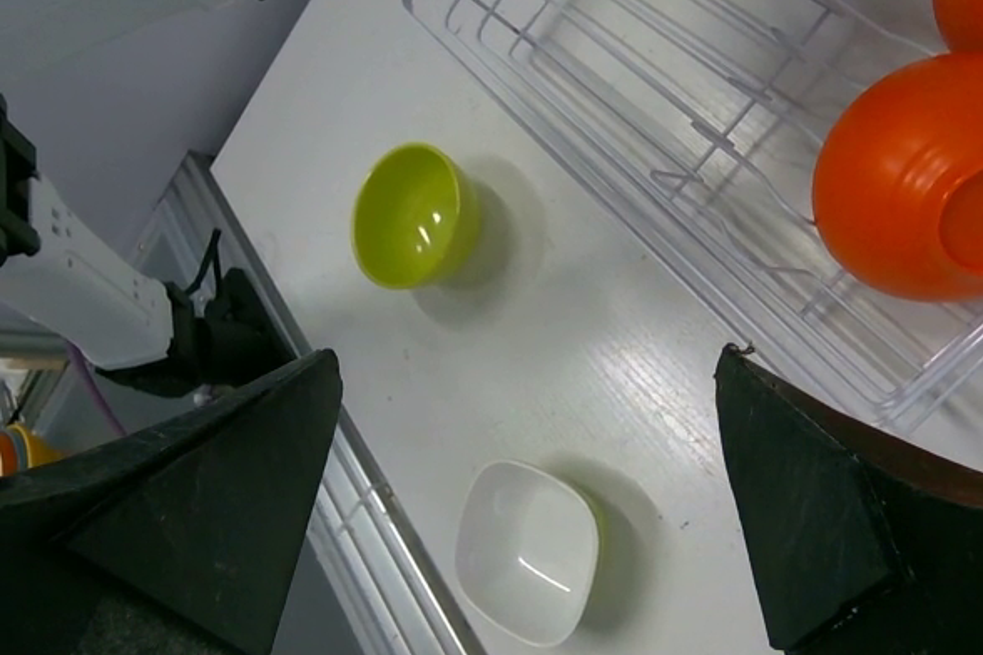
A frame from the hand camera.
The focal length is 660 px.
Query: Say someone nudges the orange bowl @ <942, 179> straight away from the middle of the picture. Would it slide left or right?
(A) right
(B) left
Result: (A)
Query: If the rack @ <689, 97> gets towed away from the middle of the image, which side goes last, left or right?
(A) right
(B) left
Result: (B)
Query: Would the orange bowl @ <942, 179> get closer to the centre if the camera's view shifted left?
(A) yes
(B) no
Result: (B)
